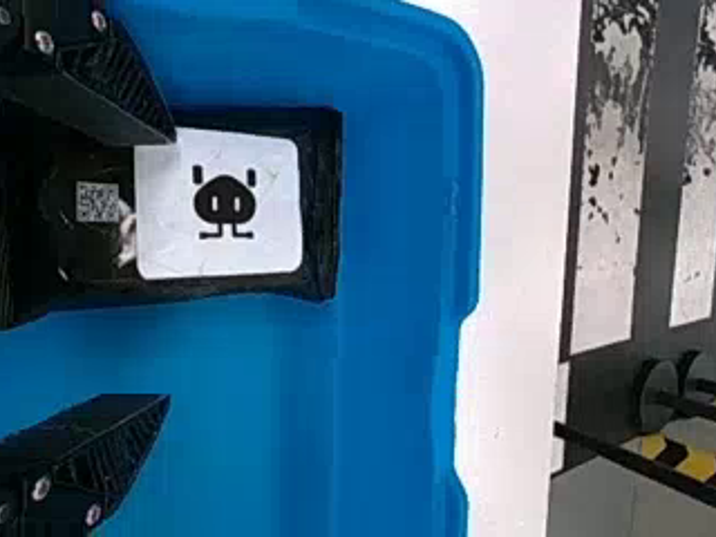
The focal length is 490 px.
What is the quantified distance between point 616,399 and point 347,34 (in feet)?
7.145

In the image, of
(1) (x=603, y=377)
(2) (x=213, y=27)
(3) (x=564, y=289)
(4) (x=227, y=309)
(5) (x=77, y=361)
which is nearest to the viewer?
(2) (x=213, y=27)

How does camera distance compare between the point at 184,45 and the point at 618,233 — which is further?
the point at 618,233

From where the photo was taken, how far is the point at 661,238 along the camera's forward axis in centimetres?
202.9

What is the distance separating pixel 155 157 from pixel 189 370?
0.336 feet

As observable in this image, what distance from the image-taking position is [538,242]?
0.351 metres

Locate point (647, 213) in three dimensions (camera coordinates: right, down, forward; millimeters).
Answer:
(1147, -218, 1944)

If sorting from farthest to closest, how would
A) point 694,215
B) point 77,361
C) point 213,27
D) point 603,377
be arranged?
1. point 694,215
2. point 603,377
3. point 77,361
4. point 213,27

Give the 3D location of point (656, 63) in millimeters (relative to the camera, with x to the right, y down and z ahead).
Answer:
(1127, -776, 1848)

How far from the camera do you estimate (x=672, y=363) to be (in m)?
2.134

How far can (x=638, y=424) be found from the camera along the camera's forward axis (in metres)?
2.074

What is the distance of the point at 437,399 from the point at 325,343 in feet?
0.224

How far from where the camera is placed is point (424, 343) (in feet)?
0.720

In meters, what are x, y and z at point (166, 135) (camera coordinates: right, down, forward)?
(-0.065, -0.045, 0.162)

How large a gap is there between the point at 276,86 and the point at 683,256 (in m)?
2.444

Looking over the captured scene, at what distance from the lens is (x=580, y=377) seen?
1.815 meters

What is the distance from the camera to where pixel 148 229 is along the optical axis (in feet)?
0.565

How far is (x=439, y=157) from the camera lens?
205 mm

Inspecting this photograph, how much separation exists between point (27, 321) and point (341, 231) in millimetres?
143

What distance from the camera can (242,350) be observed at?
0.779 feet

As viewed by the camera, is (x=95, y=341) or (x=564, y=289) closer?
(x=95, y=341)

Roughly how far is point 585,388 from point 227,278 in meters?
1.927

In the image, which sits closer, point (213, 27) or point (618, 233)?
point (213, 27)
